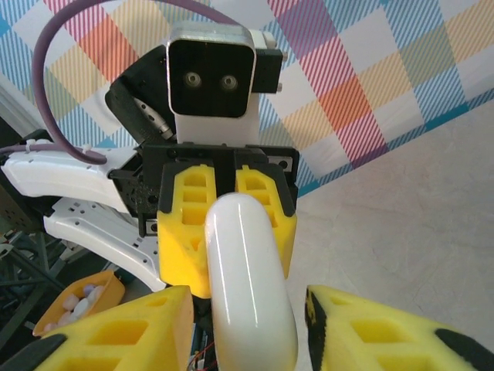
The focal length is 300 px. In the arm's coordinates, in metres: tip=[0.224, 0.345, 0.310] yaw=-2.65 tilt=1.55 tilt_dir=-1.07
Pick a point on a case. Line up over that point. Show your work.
Case: at (247, 287)
Spot straight below the gripper: (248, 301)
Error right in the picture ≈ 0.005 m
Error up in the picture ≈ -0.004 m
Picture right, in the arm's axes = (cos(yaw), sin(yaw)) = (cos(-2.65), sin(-2.65)) = (-0.882, -0.472)
Picture up, in the arm's axes = (-sin(yaw), cos(yaw)) = (0.472, -0.882)
Move = error right × picture right + error up × picture up = 0.005 × (-0.882, -0.472) + (-0.004) × (0.472, -0.882) = (-0.006, 0.001) m
Goal = tip + move = (0.224, 0.345) + (-0.006, 0.001) = (0.218, 0.346) m
Distance to move = √((-0.006)² + 0.001²) = 0.006 m
Lined up already (within 0.02 m)? 0.006 < 0.02, so yes
